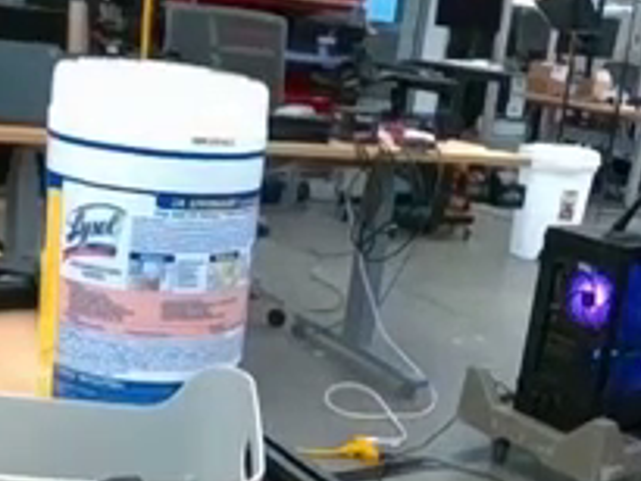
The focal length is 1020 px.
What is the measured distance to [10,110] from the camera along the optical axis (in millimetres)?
2497

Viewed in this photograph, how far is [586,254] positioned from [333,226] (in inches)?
100.31

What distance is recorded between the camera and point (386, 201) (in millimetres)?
3514

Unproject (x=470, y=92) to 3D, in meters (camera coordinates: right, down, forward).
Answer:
(0.685, -0.674, 4.795)

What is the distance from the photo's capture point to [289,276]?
4.212 metres

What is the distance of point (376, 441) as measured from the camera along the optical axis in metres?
2.925

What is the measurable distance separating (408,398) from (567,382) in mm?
656

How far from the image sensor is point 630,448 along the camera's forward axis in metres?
2.776

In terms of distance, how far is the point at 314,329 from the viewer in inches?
140.41

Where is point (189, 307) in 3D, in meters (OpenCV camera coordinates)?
(-0.068, 0.035, 0.521)

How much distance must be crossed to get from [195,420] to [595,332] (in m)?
2.373

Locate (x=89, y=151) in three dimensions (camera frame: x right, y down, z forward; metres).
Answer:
(-0.109, -0.041, 0.480)

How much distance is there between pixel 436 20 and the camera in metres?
5.280

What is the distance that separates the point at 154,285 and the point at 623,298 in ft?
7.821

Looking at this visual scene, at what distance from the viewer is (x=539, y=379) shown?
2.883 metres

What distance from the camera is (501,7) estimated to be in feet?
17.003

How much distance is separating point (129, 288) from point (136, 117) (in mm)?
83
